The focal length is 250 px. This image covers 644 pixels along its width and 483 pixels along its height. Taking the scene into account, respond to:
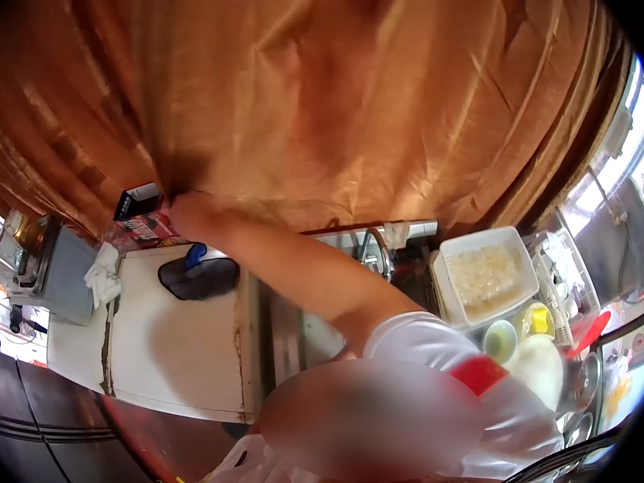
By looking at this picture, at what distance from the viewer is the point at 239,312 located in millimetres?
671

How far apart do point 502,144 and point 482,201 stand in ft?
1.018

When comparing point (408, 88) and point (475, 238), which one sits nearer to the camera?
point (408, 88)

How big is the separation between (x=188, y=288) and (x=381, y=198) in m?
0.677

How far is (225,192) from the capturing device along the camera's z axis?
0.474 metres

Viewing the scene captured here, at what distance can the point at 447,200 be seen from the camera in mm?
706

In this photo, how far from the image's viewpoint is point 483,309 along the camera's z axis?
66.6 centimetres

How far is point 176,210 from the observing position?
1.249 ft

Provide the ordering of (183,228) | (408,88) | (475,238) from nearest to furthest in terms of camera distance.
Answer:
(183,228) < (408,88) < (475,238)

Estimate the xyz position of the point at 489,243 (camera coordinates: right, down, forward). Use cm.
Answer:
(63.5, 1.6, 77.6)

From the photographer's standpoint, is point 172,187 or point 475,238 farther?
point 475,238

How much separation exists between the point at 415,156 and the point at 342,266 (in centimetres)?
45.6

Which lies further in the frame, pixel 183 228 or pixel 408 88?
pixel 408 88

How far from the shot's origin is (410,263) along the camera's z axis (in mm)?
910

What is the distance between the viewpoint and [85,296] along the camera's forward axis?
0.597m

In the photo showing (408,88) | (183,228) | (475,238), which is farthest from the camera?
(475,238)

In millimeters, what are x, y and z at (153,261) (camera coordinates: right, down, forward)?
(-623, 84, 765)

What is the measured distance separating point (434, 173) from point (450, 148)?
10.0 centimetres

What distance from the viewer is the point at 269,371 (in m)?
0.693

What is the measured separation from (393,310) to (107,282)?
100.4 cm

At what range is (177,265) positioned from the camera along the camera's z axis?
72.6cm

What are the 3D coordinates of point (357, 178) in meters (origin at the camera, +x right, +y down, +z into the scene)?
(0.100, -0.172, 0.662)

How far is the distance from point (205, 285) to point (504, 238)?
106.9 cm
